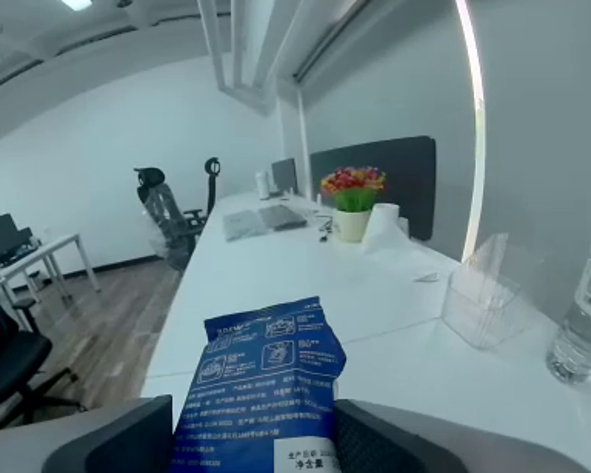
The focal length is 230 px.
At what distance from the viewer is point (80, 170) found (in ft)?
7.575

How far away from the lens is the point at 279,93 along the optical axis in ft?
6.907

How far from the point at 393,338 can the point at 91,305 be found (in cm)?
276.7

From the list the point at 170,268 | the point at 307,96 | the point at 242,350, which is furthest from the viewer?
the point at 170,268

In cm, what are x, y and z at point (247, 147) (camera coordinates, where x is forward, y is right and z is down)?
(288.7, -57.5, -113.5)

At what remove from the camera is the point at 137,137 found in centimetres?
248.3

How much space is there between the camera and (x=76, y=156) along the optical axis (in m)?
2.252

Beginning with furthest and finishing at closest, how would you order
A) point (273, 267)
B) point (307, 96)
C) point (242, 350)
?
1. point (307, 96)
2. point (273, 267)
3. point (242, 350)

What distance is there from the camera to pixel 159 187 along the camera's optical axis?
175.5 centimetres

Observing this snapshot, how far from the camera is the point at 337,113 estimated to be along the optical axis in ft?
4.995

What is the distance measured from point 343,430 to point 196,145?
316.5 centimetres

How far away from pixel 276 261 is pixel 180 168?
8.977 feet

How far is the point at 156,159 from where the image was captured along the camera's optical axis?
8.569 feet

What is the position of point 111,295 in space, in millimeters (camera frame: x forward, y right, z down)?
(1994, -1994, 563)

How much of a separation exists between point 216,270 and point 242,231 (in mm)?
269

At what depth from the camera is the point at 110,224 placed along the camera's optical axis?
2.582 meters

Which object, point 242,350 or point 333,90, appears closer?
point 242,350

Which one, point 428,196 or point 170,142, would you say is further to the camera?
point 170,142

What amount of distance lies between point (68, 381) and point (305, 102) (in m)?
2.869

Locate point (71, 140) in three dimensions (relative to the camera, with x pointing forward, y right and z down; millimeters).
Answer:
(2189, -2776, -1434)

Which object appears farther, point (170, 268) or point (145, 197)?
point (170, 268)

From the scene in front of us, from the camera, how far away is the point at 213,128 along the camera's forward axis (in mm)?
2733

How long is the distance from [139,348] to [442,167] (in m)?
1.904
